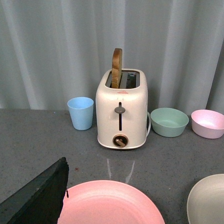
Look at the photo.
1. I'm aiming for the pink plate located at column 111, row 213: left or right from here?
left
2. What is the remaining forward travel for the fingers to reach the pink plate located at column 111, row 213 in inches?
6.7 inches
